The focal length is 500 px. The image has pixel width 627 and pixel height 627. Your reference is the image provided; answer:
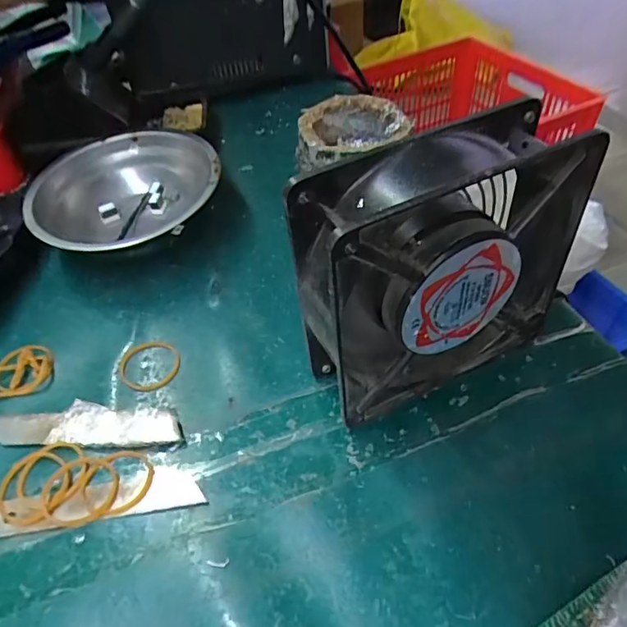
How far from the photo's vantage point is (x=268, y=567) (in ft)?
0.670

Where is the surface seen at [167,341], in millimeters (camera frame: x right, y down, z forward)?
(-84, 16, 288)

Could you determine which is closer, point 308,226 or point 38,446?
point 308,226

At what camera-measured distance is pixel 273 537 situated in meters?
0.212

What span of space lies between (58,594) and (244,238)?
0.745ft

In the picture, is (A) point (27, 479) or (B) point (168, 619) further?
(A) point (27, 479)

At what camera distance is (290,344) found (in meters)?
0.280

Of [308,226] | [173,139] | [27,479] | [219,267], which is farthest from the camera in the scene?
[173,139]

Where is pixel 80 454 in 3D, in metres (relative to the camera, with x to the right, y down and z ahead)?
(-0.113, 0.068, 0.241)

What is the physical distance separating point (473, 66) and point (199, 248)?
5.996 ft

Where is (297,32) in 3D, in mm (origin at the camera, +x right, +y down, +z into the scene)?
(-14, -245, 433)

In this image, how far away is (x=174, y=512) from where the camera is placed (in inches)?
8.72

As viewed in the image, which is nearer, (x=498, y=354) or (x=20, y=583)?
(x=20, y=583)

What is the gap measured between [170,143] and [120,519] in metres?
0.259

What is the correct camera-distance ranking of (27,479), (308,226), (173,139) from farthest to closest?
(173,139), (27,479), (308,226)

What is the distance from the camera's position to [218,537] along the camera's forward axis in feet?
0.700

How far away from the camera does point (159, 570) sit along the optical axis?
0.678 ft

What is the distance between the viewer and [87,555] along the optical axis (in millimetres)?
213

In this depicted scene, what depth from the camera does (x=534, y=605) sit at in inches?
7.48

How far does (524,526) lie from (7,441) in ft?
0.813

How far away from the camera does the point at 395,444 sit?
0.237 m

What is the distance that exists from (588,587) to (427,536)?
62 mm

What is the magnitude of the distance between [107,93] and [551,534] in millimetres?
410
